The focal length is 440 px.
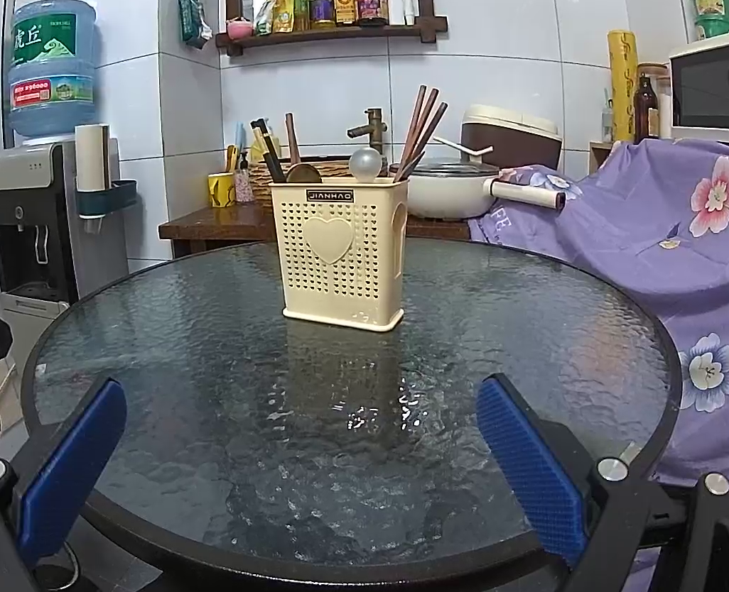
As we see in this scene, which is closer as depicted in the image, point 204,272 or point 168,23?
point 204,272

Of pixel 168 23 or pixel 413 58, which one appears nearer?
pixel 168 23

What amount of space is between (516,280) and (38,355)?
2.111ft

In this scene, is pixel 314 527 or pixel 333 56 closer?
pixel 314 527

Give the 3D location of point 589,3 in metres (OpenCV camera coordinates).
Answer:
(0.838, -0.970, 1.123)

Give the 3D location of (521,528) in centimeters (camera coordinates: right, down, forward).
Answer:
(9.5, 13.6, 21.8)

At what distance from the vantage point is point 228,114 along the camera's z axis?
139.8 centimetres

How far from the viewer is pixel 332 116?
137.1 centimetres

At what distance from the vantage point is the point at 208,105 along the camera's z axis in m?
1.289

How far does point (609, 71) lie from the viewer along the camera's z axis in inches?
47.40

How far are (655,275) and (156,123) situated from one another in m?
1.244

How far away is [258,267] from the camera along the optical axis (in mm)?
710

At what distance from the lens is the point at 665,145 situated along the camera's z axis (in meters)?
0.860

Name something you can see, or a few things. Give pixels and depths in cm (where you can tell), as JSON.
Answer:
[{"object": "pot", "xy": [450, 197], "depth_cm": 98.3}, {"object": "pale spoon", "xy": [366, 162], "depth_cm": 45.5}, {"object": "cream perforated utensil holder", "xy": [339, 254], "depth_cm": 45.7}, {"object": "round glass table", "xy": [549, 346]}]

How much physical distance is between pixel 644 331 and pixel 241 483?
0.450 meters

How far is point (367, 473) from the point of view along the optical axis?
27.1cm

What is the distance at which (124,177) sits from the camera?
109.6cm

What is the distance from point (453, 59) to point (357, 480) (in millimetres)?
1367
